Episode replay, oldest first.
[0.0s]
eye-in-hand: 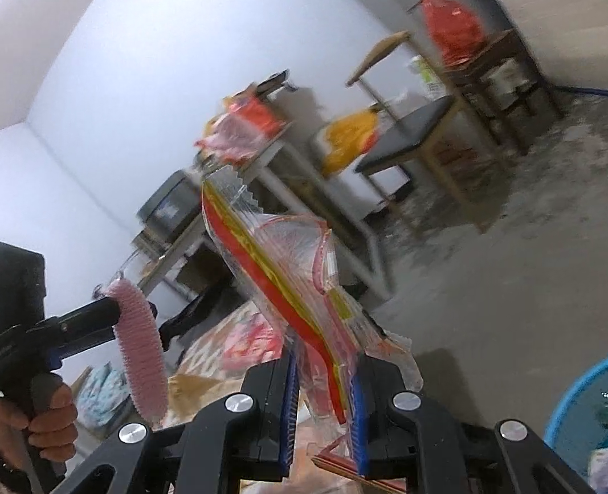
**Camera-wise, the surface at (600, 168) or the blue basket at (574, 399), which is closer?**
The blue basket at (574, 399).

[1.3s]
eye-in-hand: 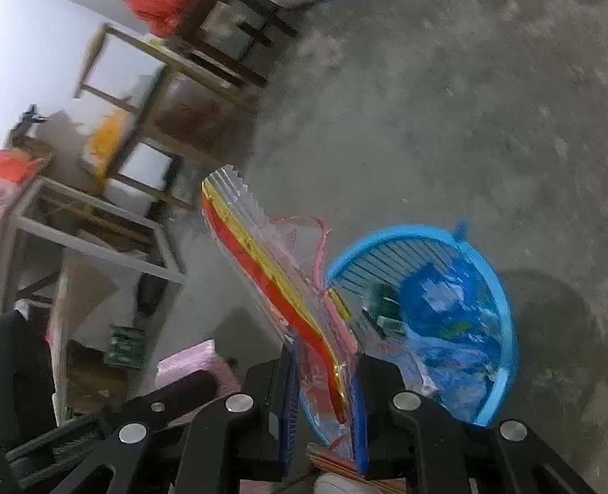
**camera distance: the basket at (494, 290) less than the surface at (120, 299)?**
Yes.

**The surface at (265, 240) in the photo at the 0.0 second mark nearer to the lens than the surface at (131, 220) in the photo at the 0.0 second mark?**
Yes.

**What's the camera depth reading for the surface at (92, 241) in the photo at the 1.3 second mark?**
Roughly 1.50 metres.

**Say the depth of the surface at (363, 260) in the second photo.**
Roughly 0.37 metres.

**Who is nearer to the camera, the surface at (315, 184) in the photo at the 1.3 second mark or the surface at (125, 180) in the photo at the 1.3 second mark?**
The surface at (315, 184) in the photo at the 1.3 second mark.

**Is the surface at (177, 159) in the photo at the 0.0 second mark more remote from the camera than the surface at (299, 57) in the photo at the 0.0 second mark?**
Yes.

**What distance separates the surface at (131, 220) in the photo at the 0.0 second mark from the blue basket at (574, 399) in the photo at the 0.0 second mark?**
Roughly 3.00 metres.

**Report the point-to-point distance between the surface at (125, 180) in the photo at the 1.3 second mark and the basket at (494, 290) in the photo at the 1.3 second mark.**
Roughly 1.30 metres.

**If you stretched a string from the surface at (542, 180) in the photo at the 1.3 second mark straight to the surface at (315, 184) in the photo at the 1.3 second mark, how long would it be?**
Roughly 0.51 metres.

